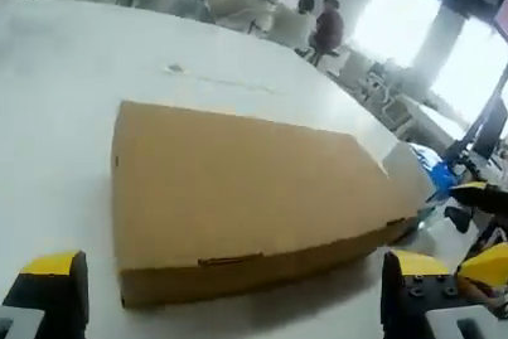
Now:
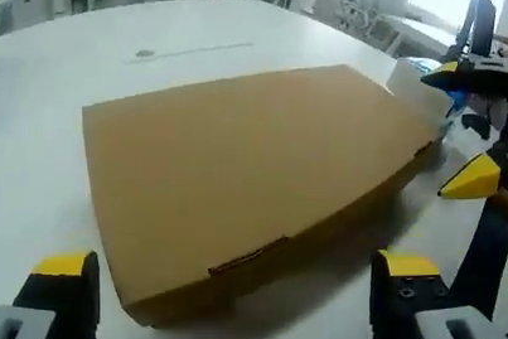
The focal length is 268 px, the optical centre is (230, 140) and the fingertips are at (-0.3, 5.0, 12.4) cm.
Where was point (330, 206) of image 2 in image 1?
[303, 242]
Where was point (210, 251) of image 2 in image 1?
[203, 246]
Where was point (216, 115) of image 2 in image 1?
[231, 146]
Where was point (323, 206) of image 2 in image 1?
[298, 241]
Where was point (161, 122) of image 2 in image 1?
[186, 137]
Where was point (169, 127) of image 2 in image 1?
[191, 143]
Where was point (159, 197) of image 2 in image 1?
[173, 195]
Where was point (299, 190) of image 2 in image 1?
[282, 224]
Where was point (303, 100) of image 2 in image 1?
[304, 156]
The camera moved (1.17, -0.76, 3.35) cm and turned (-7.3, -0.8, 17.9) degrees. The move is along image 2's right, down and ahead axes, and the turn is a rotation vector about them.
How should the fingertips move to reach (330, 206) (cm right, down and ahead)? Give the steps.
In image 1: (303, 242)
Lens distortion: too large to triangulate
Depth by eye ≈ 13.7 cm
Right of the camera ≈ 5.6 cm
Down from the camera ≈ 3.6 cm
From the fingertips = (right, down, depth) - fingertips = (5.6, 3.6, 13.7) - (-0.3, 5.0, 12.4) = (5.9, -1.4, 1.3) cm
Is that point where the fingertips would close? no
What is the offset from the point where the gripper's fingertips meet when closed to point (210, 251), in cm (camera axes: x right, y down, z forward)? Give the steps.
In image 1: (203, 246)
Lens distortion: small
Without the rotation = (203, 246) rotated by (7.3, 0.8, -17.9) degrees = (235, 211)
Disparity in y = 211 - 251 = -40 px
Pixels from centre = 211 - 140 = 71 px
Depth = (focal length · move down - pixels from centre · move ahead) / disparity = (268 · (-0.76) - 71 · 3.35) / (-40) = (-203.68 - 237.85) / (-40) = -441.53 / (-40) = 11.0 cm
Right of the camera ≈ -0.9 cm
Down from the camera ≈ 4.9 cm
From the fingertips = (right, down, depth) - fingertips = (-0.9, 4.9, 11.0) - (-0.3, 5.0, 12.4) = (-0.6, -0.1, -1.4) cm
Is that point where the fingertips would close? yes
